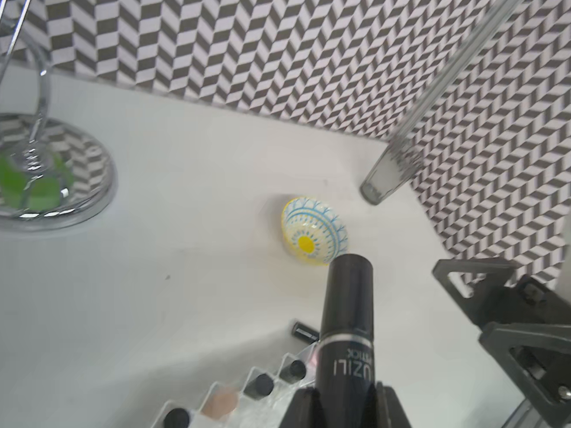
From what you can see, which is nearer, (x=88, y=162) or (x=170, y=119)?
(x=88, y=162)

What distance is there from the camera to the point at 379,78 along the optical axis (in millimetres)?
679

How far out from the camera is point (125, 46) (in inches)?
19.70

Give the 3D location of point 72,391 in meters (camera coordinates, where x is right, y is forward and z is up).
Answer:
(-0.194, 0.301, -0.157)

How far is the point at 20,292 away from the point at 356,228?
487mm

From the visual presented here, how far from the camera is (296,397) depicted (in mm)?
81

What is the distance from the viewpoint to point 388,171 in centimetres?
59.8

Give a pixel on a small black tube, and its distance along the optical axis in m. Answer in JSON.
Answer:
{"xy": [304, 331], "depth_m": 0.406}

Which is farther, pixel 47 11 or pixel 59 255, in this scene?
pixel 47 11

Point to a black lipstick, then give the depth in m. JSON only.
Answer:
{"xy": [346, 311], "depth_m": 0.107}

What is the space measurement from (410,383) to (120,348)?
41.2 centimetres

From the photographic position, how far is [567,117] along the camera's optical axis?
0.512 m

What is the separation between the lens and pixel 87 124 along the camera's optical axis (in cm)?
47.3

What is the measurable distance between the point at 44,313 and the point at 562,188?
840 mm

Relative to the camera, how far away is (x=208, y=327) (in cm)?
37.5

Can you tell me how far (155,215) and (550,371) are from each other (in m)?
0.451

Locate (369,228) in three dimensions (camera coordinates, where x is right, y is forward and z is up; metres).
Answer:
(0.188, 0.613, -0.031)

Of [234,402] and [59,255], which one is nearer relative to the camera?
[234,402]

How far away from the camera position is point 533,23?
22.35 inches
